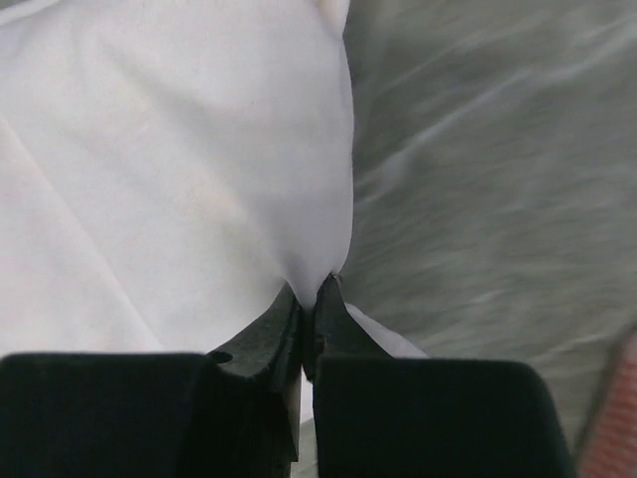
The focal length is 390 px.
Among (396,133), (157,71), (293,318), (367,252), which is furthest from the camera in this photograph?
(367,252)

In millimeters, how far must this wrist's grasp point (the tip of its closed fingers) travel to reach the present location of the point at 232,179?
59

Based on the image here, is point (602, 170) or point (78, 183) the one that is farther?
point (602, 170)

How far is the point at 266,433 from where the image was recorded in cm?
6.0

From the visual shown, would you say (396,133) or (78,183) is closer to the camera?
(78,183)

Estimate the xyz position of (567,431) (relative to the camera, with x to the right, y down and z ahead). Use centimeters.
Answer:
(18.4, 14.9, 29.5)

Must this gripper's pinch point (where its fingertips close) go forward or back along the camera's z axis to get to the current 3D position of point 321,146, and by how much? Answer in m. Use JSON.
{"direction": "forward", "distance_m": 0.022}

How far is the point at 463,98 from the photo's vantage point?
0.622 ft

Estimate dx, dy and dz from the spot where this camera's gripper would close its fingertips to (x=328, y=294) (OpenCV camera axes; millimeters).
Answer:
(6, -1, -29)

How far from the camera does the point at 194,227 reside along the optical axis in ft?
0.578

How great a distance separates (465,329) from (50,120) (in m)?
0.239

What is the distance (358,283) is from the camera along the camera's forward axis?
8.59 inches

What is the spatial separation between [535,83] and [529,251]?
0.308ft

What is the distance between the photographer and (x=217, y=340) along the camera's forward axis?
198 mm

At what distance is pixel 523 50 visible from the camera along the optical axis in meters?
0.186

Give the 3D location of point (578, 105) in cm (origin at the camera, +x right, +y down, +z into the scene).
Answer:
(13.1, -6.8, 20.0)

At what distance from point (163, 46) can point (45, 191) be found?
0.260ft

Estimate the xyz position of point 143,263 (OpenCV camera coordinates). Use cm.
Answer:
(-8.3, 1.2, 17.8)

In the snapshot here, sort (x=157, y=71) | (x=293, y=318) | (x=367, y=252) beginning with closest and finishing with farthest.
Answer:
1. (x=293, y=318)
2. (x=157, y=71)
3. (x=367, y=252)

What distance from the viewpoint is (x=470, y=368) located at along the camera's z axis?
33 millimetres

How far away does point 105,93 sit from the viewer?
0.152 metres

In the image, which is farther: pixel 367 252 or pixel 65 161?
pixel 367 252

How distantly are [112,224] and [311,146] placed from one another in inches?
3.69

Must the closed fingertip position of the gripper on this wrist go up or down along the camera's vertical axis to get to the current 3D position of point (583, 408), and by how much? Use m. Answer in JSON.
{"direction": "down", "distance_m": 0.110}

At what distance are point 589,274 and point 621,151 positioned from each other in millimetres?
76

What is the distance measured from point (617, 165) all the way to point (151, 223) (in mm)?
248

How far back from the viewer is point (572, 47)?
189 millimetres
